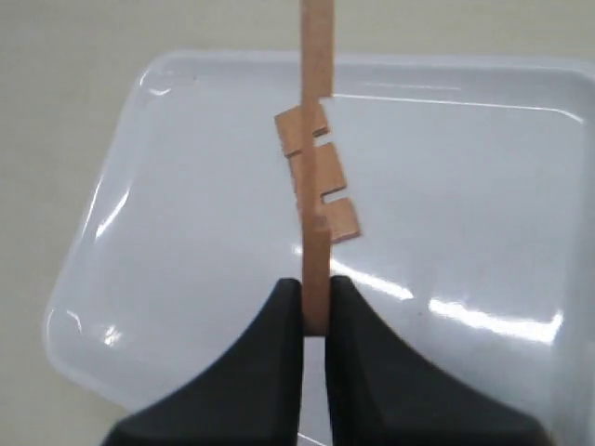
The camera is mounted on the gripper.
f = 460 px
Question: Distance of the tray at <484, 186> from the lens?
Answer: 19.5 centimeters.

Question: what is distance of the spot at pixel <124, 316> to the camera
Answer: 24.5 centimeters.

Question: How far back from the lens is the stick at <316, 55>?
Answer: 9.7 centimeters.

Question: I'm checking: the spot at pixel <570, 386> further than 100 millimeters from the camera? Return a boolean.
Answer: True

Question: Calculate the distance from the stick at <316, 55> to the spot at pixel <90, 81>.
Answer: 27.5 centimeters.

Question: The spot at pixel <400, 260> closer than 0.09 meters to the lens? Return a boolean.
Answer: False

